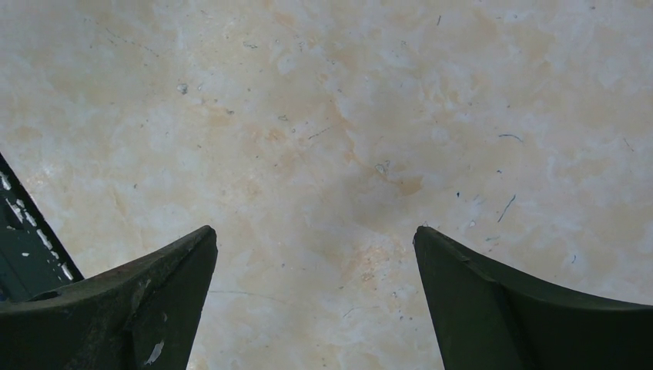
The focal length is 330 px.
The z-distance from the camera to the point at (306, 296) is 10.7 inches.
Measured from the camera, the point at (628, 229) is 9.9 inches away.
The real-world distance between the point at (76, 182) and the point at (624, 107) is approximately 17.2 inches.
From the viewpoint of this photo, the point at (308, 40) is 10.1 inches away.
From the lens, the point at (380, 39) is about 10.0 inches away.
